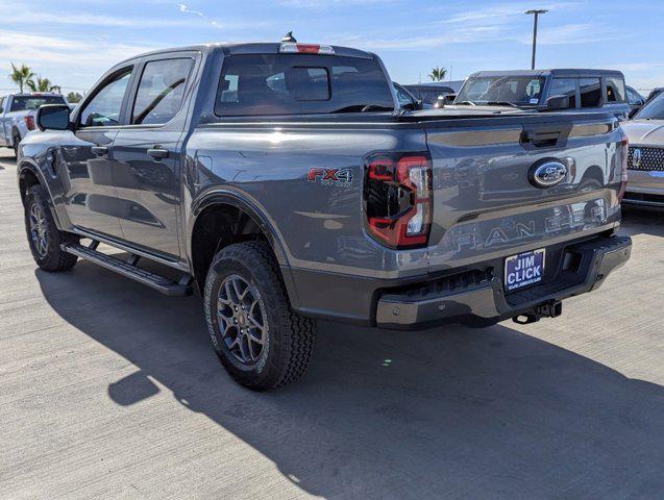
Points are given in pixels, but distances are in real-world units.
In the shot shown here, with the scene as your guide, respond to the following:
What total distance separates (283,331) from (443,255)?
0.92 metres

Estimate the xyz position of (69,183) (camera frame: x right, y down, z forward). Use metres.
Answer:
(-2.13, -0.54, 5.27)

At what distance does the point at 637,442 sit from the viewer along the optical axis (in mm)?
2982

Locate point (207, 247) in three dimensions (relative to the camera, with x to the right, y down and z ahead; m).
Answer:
(-0.75, -0.02, 3.95)

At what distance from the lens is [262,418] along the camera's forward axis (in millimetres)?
3279

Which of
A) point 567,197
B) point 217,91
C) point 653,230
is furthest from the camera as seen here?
point 653,230

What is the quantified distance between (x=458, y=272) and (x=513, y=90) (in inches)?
343

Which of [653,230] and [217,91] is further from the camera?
[653,230]

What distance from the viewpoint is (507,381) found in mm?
3666

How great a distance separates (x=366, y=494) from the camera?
262cm

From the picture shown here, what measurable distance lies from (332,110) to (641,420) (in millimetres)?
2719

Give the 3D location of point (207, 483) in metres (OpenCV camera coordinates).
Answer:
(-0.52, 0.98, 2.73)

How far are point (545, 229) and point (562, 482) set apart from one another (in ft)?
4.02

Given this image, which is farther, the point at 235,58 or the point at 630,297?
the point at 630,297

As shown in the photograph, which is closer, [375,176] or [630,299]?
[375,176]

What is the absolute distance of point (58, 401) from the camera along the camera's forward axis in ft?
11.4

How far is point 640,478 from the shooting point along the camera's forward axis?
106 inches

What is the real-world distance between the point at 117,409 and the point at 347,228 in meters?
1.60

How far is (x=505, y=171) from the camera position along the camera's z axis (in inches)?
118

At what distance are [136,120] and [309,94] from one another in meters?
1.21

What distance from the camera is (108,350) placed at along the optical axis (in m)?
4.17

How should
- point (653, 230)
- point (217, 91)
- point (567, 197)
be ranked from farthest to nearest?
1. point (653, 230)
2. point (217, 91)
3. point (567, 197)

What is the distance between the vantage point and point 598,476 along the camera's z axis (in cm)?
272
